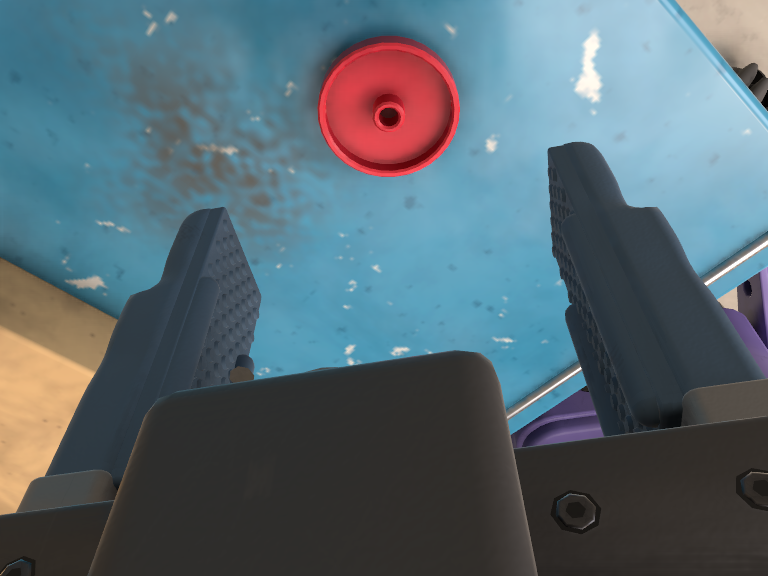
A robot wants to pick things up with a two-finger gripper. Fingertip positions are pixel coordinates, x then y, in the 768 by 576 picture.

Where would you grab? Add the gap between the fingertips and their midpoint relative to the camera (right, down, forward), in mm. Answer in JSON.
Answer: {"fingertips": [[283, 111], [494, 102]], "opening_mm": 63, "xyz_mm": [1, -54, 200]}

